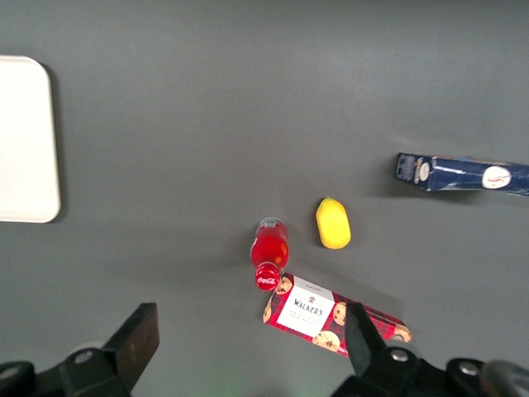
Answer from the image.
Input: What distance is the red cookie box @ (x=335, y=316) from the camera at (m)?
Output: 0.507 meters
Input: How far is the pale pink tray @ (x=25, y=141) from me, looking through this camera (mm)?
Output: 522 millimeters
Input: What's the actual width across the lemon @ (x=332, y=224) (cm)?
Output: 4.8 centimeters
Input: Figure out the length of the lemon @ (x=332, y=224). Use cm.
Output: 8.4 centimeters
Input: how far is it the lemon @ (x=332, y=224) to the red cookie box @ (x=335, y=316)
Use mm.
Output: 149 millimeters
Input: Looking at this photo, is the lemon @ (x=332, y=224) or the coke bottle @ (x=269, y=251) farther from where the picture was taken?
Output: the lemon
